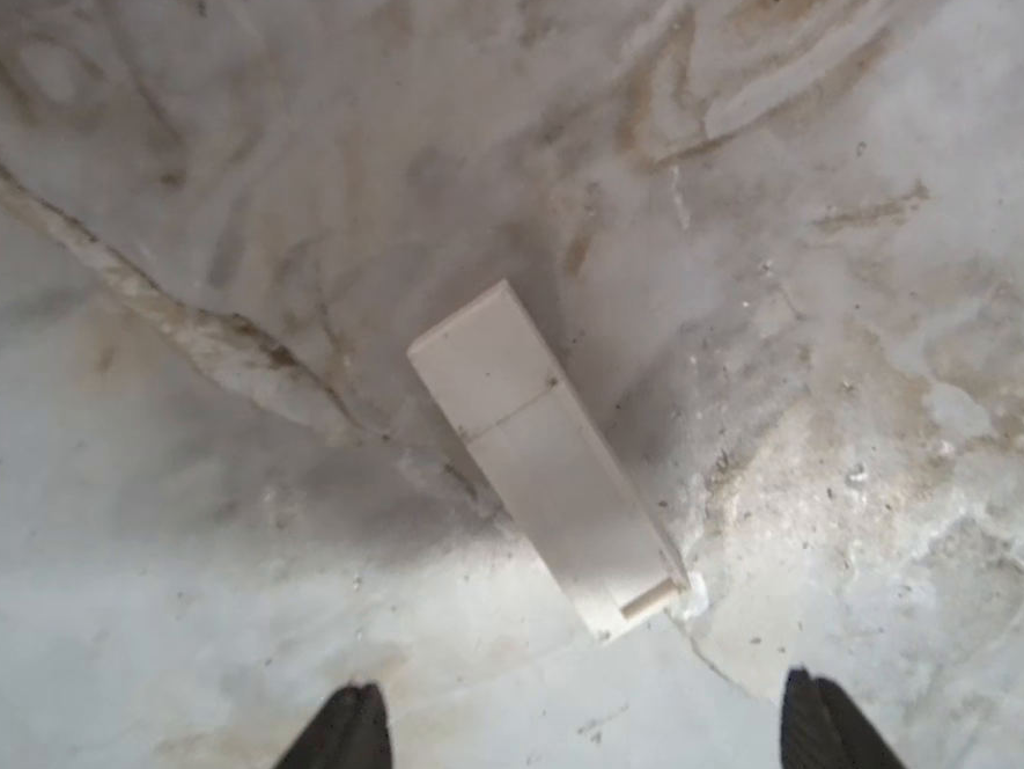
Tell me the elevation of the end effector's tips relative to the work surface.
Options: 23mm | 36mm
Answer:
36mm
